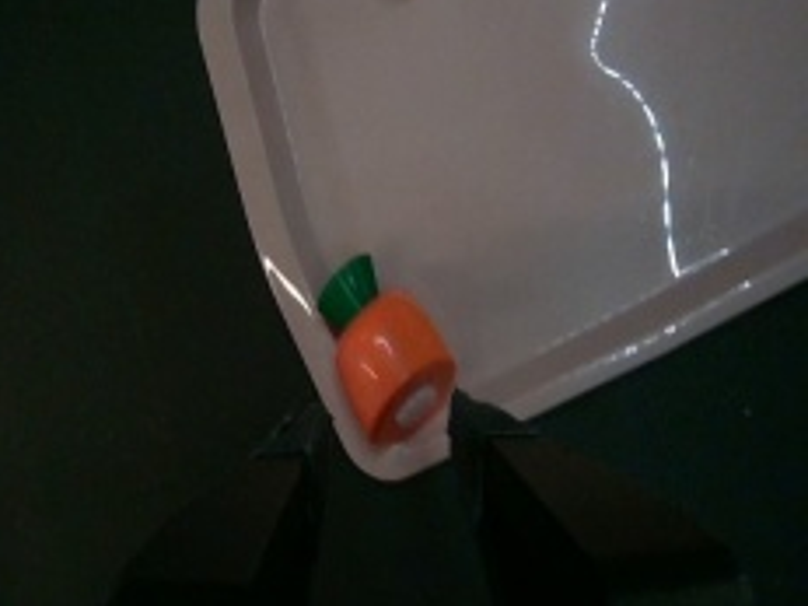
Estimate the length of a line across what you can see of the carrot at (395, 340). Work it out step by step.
Actual span: about 3.4 cm
Endpoints: (338, 369), (432, 322)
Span in the image = sqrt((432 - 338)^2 + (369 - 322)^2) = 105 px
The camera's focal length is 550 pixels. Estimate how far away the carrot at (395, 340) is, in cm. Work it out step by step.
Depth = focal length * actual span / span in the image = 550 * 3.4 / 105 = 17.8 cm
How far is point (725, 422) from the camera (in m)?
0.198
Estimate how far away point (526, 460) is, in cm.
10.4
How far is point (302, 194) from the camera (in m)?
0.207
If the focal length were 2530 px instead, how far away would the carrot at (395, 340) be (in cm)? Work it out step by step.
Depth = focal length * actual span / span in the image = 2530 * 3.4 / 105 = 81.9 cm
